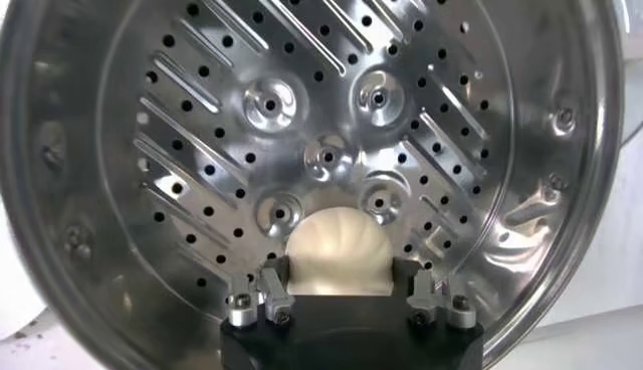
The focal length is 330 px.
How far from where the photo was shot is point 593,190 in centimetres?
19.8

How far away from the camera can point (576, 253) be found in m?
0.202

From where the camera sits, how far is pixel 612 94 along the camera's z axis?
0.185m

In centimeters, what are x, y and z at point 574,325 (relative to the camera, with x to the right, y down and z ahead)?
(38.0, 20.8, 50.3)

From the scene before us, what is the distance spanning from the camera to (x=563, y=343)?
1.572ft

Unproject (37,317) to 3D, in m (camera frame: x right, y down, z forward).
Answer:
(-0.308, 0.137, 0.355)

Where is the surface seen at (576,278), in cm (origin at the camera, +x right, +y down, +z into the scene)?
(36.8, 13.0, 48.4)

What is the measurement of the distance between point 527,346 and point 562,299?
87mm

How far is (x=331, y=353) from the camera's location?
0.421 ft

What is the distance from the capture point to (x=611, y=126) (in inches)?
7.45

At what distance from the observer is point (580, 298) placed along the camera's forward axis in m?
0.496

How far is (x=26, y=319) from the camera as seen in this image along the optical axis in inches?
13.54

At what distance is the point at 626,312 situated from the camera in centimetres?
52.0
